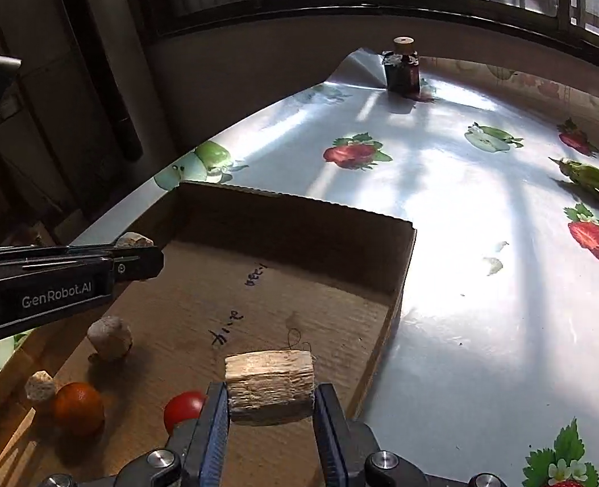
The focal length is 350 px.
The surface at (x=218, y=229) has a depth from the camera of 0.288 meters.
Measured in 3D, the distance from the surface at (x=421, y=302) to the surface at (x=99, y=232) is 0.274 meters.
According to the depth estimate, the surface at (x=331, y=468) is 0.074 meters from the camera.
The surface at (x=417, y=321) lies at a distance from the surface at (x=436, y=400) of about 0.053 meters.
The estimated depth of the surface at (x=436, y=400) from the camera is 0.163 meters.
